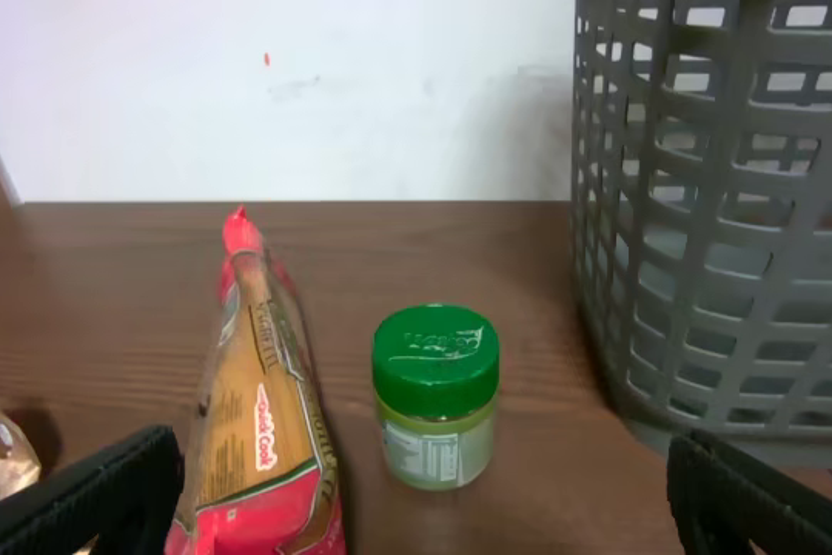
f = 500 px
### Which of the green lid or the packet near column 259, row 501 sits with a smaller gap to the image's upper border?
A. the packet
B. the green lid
B

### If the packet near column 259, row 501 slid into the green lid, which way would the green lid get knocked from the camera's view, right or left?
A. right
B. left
A

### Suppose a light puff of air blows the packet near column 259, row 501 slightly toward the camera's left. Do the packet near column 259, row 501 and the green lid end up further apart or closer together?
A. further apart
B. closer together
A

